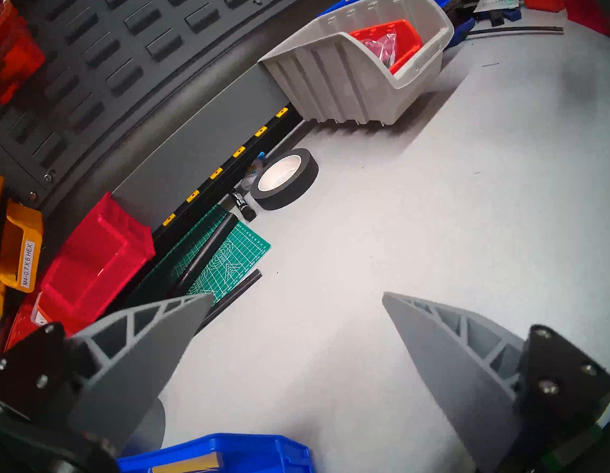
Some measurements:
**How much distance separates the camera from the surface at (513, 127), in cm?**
about 23.1 cm

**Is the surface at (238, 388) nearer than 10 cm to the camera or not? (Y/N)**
N

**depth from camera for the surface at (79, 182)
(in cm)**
about 32.2 cm

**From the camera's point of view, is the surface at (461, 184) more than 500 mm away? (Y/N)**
N

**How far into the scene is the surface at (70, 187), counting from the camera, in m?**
about 0.313 m

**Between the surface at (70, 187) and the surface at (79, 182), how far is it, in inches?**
about 0.6 in

